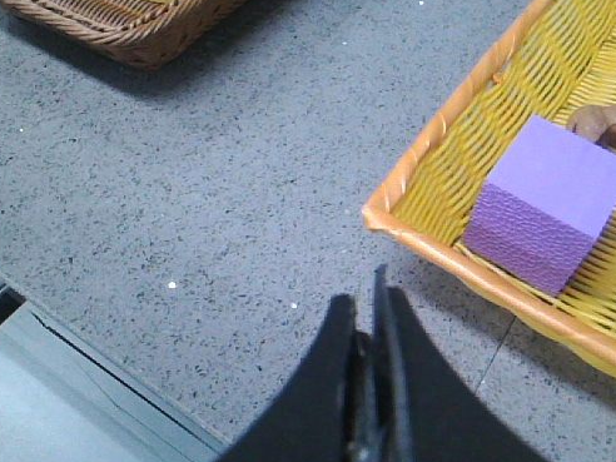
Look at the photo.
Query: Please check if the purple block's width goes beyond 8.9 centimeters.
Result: No
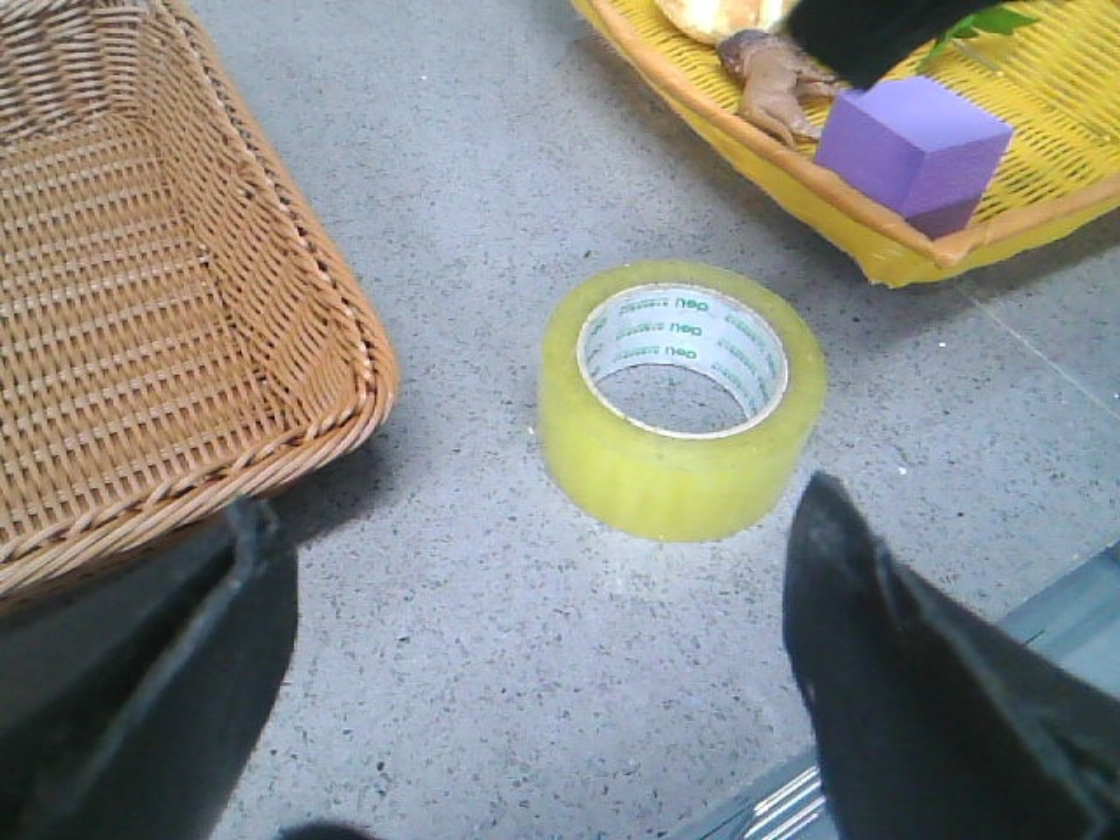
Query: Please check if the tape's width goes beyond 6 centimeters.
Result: Yes
